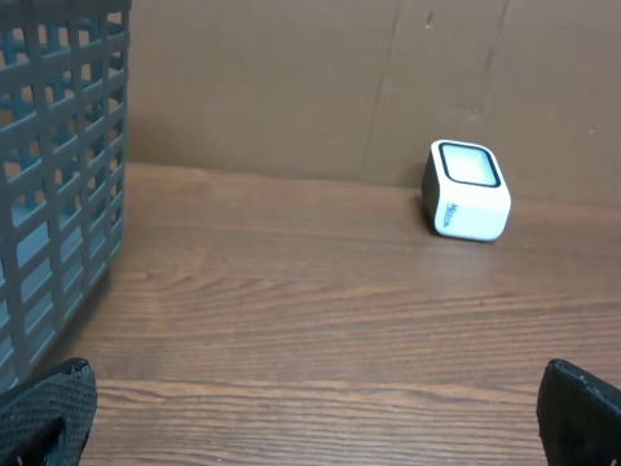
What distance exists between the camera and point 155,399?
0.909ft

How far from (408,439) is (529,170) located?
0.533 m

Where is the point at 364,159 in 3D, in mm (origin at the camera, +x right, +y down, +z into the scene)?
(80, -109, 631)

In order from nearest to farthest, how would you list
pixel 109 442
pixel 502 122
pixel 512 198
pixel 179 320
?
pixel 109 442
pixel 179 320
pixel 502 122
pixel 512 198

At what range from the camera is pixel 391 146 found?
0.625m

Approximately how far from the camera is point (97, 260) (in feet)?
0.992

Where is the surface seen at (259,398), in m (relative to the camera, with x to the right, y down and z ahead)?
(-0.035, 0.114, 0.289)

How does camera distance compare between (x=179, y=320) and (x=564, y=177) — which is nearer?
(x=179, y=320)

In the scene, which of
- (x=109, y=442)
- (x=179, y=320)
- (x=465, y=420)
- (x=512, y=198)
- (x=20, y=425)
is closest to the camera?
(x=20, y=425)

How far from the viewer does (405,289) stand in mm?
422

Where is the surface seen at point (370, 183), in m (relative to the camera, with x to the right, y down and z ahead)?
(0.092, -0.076, 0.645)

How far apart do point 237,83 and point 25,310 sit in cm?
43.1

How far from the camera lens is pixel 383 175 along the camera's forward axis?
25.43 inches

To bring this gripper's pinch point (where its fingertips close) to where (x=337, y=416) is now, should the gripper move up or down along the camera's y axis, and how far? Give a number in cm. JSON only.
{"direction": "down", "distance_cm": 9.1}

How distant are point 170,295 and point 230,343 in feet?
0.256

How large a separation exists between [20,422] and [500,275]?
47.7cm

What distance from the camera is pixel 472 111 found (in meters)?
0.609

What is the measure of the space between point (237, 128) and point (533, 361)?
458 mm

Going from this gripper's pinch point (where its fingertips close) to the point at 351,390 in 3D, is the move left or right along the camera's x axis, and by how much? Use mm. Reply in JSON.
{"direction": "right", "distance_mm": 30}

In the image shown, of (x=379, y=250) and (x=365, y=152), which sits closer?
(x=379, y=250)

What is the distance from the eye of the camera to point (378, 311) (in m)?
0.386

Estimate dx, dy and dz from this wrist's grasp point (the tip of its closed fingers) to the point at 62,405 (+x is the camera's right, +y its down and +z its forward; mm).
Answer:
(-45, -2, -19)

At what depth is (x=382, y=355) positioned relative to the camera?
0.340m

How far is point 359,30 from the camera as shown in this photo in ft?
1.786

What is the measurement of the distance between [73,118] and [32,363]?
138 mm

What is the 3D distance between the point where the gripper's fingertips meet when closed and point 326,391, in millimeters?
221

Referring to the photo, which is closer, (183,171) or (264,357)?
(264,357)
